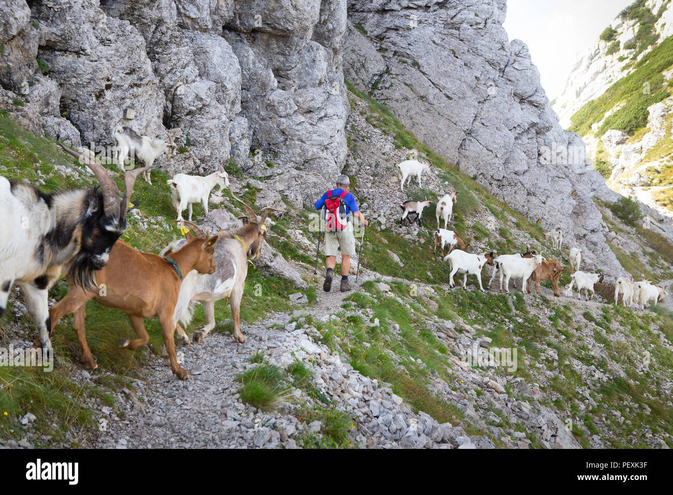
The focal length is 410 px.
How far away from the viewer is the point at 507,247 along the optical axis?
69.9 ft

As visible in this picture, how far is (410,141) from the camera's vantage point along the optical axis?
1016 inches

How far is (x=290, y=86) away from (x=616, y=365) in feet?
60.7

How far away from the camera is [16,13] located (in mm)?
10516

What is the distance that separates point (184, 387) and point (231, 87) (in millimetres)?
15380

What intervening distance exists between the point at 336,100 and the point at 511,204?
14562mm

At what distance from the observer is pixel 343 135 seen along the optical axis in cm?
2191

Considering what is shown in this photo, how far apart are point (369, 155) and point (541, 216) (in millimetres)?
13686

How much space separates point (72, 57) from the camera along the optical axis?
1251 cm

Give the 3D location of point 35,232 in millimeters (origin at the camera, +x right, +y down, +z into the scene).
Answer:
(-2977, -146, 4031)

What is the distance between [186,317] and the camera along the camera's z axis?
19.1 ft

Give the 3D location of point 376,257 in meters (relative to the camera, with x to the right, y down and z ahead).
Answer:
(1.62, 0.41, 16.66)

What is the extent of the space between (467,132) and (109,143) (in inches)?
922

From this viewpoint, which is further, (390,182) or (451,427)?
(390,182)

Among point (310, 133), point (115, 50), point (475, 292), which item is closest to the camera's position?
point (115, 50)

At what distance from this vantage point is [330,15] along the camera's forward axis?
23.1 meters

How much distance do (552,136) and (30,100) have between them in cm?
3364

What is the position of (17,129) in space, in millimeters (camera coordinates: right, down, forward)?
(-7756, -2879, 9906)

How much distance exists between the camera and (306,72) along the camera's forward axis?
21375 mm

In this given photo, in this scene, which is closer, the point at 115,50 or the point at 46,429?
the point at 46,429

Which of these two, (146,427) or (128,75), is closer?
(146,427)

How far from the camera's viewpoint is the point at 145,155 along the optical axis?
13406mm

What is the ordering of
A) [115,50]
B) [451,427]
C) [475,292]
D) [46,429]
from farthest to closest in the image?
[475,292]
[115,50]
[451,427]
[46,429]
